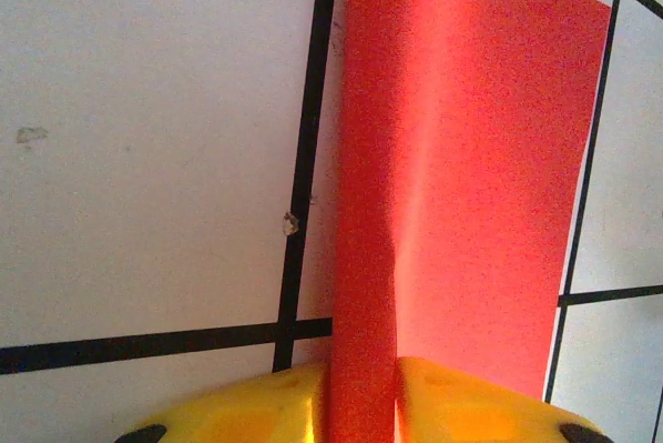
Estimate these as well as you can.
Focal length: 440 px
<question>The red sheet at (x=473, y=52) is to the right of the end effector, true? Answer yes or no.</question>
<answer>Yes</answer>
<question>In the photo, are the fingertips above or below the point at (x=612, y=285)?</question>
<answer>Below</answer>
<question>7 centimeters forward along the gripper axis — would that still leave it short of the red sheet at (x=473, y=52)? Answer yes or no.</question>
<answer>No</answer>
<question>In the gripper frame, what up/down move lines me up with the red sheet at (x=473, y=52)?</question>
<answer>Up: 6.1 centimeters</answer>
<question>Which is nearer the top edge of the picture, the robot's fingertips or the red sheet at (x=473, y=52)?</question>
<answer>The red sheet at (x=473, y=52)</answer>
